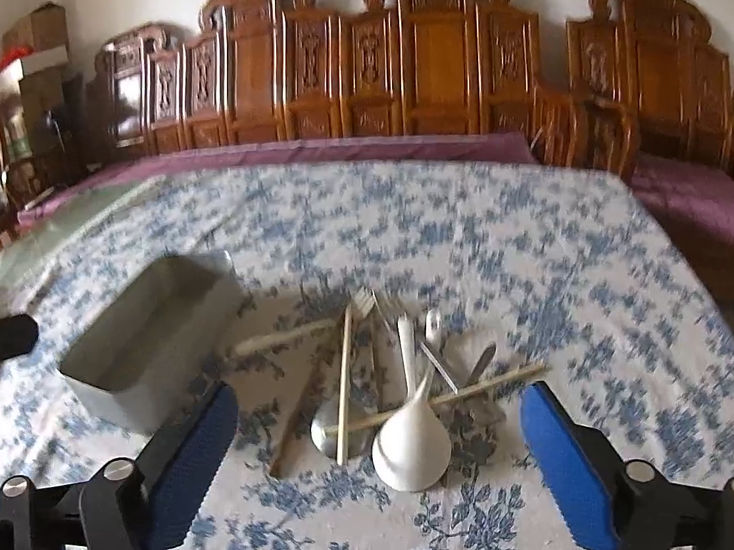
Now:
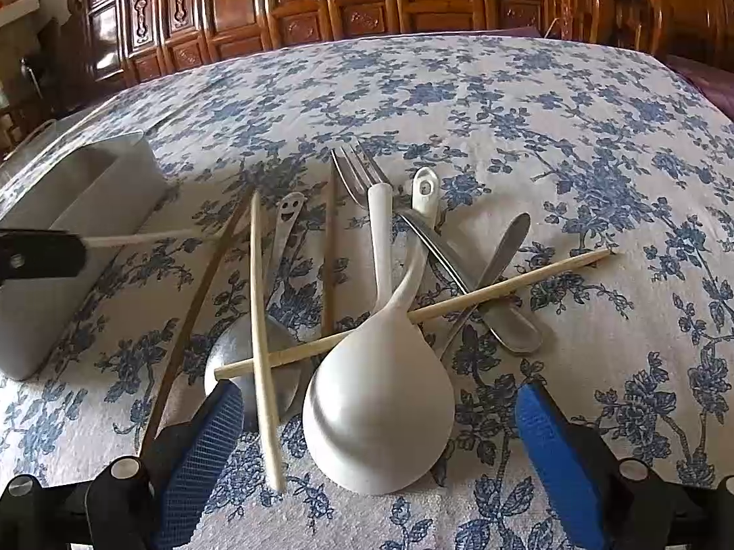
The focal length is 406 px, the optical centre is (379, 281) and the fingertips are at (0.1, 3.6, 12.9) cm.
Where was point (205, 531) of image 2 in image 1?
[320, 516]
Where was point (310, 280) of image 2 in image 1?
[365, 380]
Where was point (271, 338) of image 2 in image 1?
[352, 412]
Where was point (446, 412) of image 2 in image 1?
[447, 452]
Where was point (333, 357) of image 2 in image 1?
[389, 423]
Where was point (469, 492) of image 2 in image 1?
[458, 490]
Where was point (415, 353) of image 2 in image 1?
[432, 422]
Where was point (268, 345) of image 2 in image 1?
[349, 416]
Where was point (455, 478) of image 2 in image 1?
[451, 483]
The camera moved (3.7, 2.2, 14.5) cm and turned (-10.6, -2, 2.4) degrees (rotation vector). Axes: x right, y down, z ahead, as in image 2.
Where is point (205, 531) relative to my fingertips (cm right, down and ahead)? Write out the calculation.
In image 1: (320, 516)
Lens distortion: too large to triangulate
Depth by eye ≈ 11.6 cm
Right of the camera ≈ -6.3 cm
Down from the camera ≈ 9.0 cm
From the fingertips = (right, down, depth) - fingertips = (-6.3, 9.0, 11.6) - (0.1, 3.6, 12.9) = (-6.4, 5.4, -1.3) cm
If I closed now, would that point be between the fingertips? no
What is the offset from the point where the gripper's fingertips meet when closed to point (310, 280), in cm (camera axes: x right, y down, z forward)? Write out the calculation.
In image 1: (365, 380)
Lens distortion: small
With the camera's turn undone = (365, 380) rotated by (10.6, 2, -2.4) degrees = (382, 303)
Parallax in x = 382 - 310 = 72 px
Pixels from centre = 382 - 379 = 3 px
Depth = (focal length × move right - pixels from centre × move ahead) / parallax = (406 × 3.7 - 3 × 14.5) / 72 = (1502.2 - 43.5) / 72 = 1458.7 / 72 = 20.3 cm
Right of the camera = (x - centre x) × depth / focal length = (310 - 379) × 20.3 / 406 = -3.5 cm
Down from the camera = (y - centre y) × depth / focal length = (280 - 281) × 20.3 / 406 = -0.1 cm
From the fingertips = (right, down, depth) - fingertips = (-3.5, -0.1, 20.3) - (0.1, 3.6, 12.9) = (-3.6, -3.7, 7.4) cm
If I closed now, would that point be between the fingertips? no
